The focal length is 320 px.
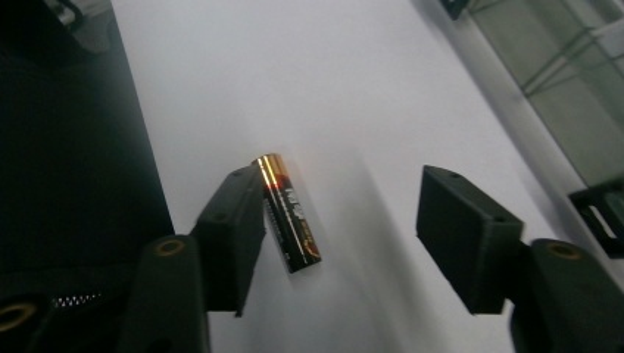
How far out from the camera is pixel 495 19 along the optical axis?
136 millimetres

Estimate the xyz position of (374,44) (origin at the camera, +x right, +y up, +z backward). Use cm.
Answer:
(3.1, 6.5, -15.7)

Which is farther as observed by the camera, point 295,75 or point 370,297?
point 295,75

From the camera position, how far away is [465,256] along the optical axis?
0.07 metres

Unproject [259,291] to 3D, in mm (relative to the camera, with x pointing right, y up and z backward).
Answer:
(-22, -49, -136)

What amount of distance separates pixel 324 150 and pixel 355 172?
1.7cm

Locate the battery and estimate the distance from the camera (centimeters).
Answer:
[289,214], 12.8 centimeters

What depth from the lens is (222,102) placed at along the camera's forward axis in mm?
158

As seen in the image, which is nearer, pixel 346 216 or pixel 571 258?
pixel 571 258

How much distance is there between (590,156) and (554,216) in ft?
0.09

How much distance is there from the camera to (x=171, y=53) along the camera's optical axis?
16.8cm

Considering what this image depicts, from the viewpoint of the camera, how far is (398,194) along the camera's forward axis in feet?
0.46

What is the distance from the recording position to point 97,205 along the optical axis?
158 millimetres

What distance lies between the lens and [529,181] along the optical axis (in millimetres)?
135

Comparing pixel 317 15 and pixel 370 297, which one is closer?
pixel 370 297

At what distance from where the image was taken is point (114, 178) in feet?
0.55

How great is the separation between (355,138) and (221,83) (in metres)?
0.07

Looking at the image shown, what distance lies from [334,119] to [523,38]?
8.2 centimetres
